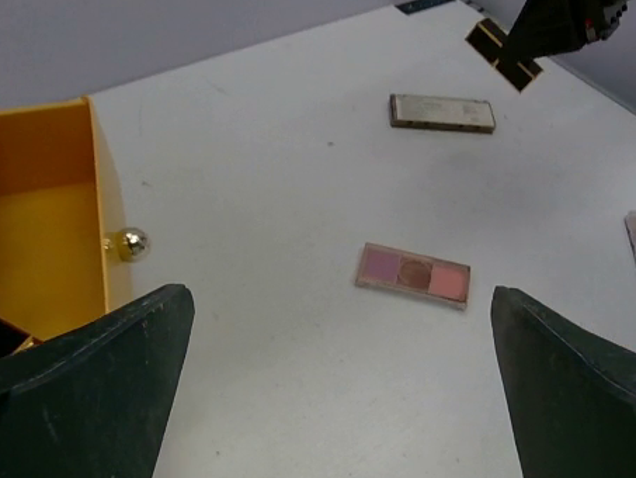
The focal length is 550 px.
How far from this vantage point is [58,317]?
369mm

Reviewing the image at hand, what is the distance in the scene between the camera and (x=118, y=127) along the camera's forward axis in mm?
636

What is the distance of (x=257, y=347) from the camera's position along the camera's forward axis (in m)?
0.47

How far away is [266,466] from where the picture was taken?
41.0 cm

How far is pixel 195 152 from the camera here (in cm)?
61.7

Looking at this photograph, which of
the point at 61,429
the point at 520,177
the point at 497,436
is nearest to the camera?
the point at 61,429

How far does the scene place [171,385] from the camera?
14.1 centimetres

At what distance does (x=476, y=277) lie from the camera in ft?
1.73

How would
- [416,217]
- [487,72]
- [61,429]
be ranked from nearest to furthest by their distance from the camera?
[61,429], [416,217], [487,72]

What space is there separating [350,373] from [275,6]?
512 mm

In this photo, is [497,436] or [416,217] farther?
[416,217]

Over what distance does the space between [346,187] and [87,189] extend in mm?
260

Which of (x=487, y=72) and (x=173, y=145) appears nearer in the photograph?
(x=173, y=145)

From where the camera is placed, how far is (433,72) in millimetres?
741

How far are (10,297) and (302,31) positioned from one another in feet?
1.84

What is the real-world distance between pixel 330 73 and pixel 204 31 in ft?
0.55

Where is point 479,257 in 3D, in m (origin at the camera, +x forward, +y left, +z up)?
(0.542, -0.162, -0.019)

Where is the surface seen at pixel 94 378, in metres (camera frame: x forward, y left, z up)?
(0.101, 0.040, -0.025)

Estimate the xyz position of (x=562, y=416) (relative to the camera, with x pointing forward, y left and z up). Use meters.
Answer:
(0.095, -0.044, -0.032)

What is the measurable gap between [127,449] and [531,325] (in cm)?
8.7

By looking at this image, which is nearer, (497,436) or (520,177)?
(497,436)

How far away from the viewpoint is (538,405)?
10.8 centimetres

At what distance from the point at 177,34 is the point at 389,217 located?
1.162ft
